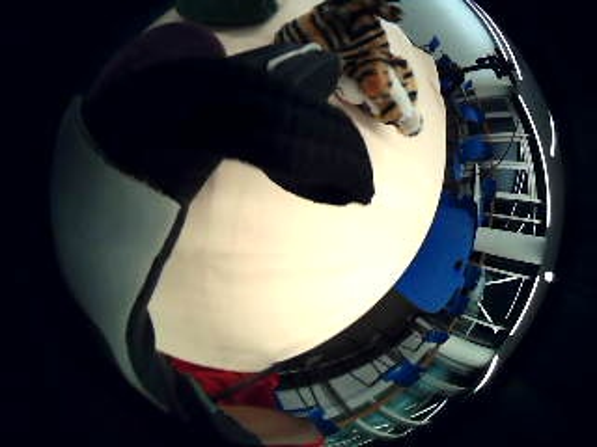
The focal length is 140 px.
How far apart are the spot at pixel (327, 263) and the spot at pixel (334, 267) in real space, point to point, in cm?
1.3 centimetres.
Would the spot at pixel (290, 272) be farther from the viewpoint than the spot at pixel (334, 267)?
No.
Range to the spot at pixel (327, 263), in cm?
14.6 centimetres.
